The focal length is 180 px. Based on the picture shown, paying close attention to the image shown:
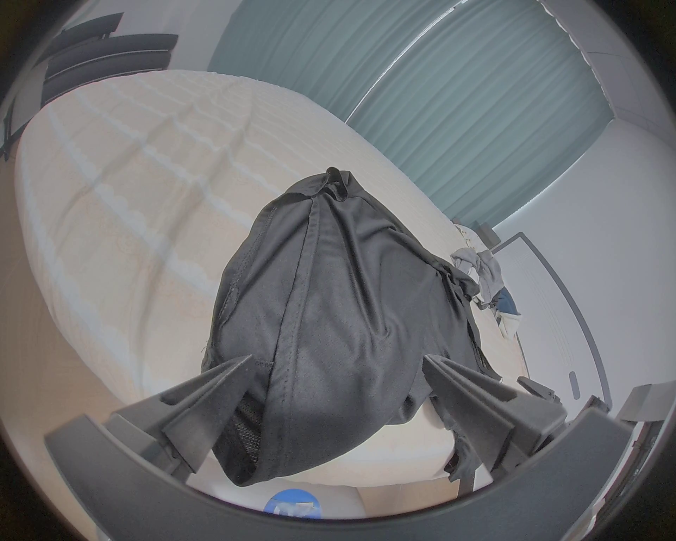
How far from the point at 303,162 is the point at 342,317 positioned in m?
0.286

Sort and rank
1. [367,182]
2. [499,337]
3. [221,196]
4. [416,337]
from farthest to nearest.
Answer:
[499,337] → [367,182] → [416,337] → [221,196]

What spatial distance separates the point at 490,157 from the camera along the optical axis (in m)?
1.085

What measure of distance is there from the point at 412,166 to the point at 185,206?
65.63 inches

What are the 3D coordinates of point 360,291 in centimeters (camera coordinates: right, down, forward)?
(2.5, 2.3, 19.8)

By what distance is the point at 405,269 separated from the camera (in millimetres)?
300

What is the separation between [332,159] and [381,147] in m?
1.253

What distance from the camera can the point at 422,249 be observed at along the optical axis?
0.368 meters

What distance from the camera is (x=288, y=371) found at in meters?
0.110

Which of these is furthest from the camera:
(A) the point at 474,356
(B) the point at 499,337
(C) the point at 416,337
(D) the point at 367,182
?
(B) the point at 499,337

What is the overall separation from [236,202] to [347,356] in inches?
7.28

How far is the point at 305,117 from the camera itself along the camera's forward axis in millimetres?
528

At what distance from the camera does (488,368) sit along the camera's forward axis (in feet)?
0.996

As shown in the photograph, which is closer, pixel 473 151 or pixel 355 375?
pixel 355 375

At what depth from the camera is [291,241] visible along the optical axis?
180mm

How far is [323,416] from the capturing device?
0.105 metres

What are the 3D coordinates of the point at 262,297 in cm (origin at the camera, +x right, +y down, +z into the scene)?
(-5.7, 2.0, 13.2)

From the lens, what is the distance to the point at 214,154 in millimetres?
179

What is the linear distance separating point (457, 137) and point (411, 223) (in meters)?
1.332

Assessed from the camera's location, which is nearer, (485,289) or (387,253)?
(387,253)

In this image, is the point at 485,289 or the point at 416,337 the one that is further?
the point at 485,289

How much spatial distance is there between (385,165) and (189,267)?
961 millimetres

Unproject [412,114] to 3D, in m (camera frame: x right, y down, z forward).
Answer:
(0.580, -1.200, 1.081)
